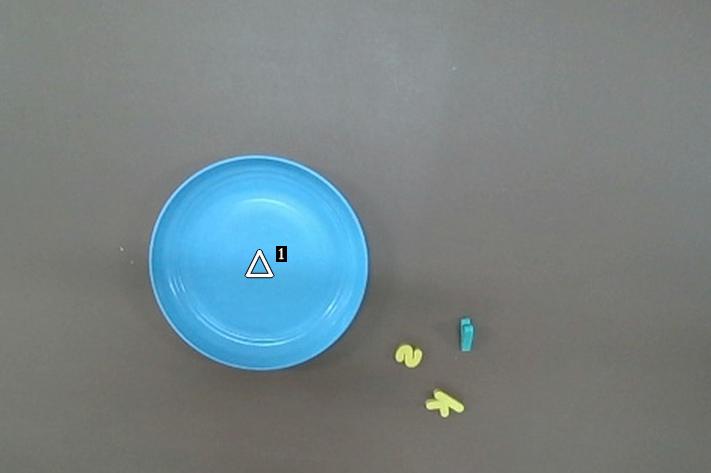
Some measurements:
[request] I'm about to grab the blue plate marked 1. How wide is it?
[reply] 0.199 metres.
